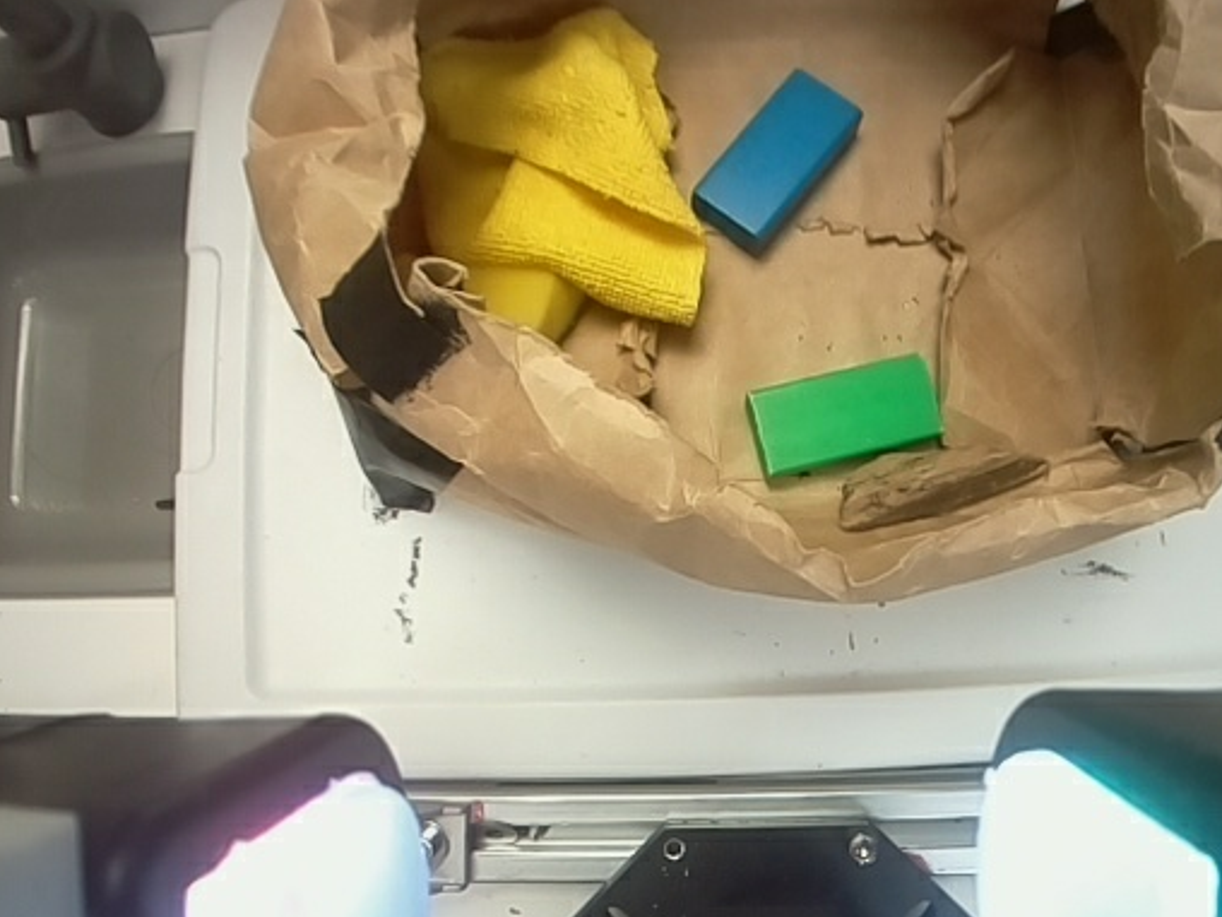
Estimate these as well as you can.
longest extent of the blue block located at [778, 155] (inches) = 2.5
gripper opening for the blue block located at [778, 155] (inches) = 1.3
